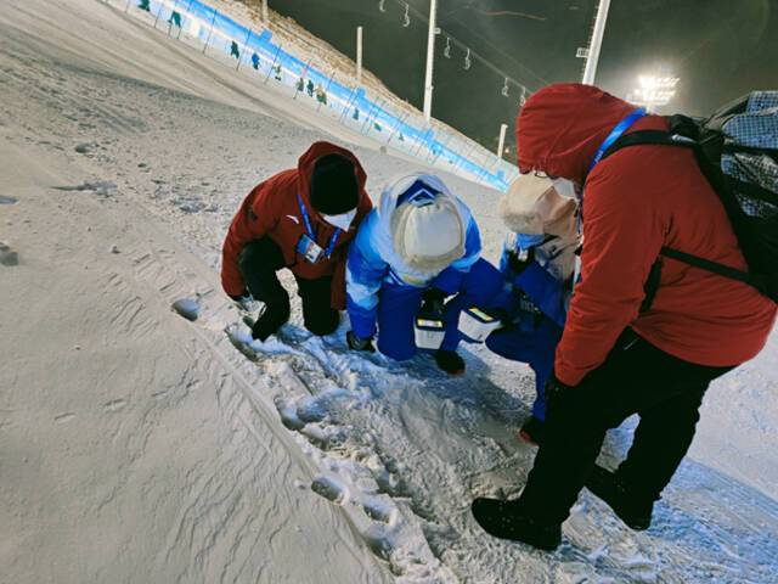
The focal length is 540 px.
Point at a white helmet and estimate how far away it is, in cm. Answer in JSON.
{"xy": [428, 231], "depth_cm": 183.7}
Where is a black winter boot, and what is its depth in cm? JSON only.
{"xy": [514, 523], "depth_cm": 160.4}
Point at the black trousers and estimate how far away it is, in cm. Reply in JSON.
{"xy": [605, 410], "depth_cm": 144.6}
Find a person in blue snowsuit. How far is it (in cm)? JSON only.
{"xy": [535, 284], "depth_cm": 216.4}
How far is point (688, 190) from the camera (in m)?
1.22
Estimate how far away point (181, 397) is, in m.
1.68
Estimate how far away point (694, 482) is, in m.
2.03
